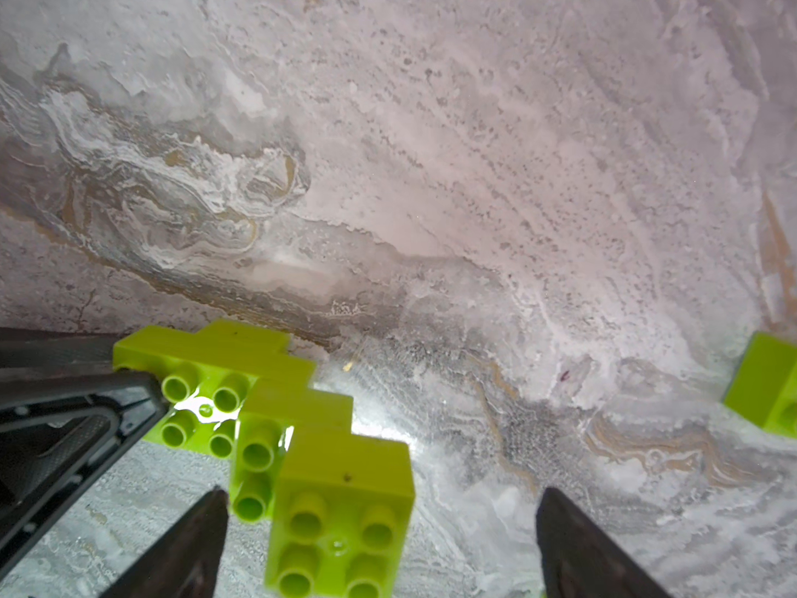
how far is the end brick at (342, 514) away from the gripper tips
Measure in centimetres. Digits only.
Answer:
1.6
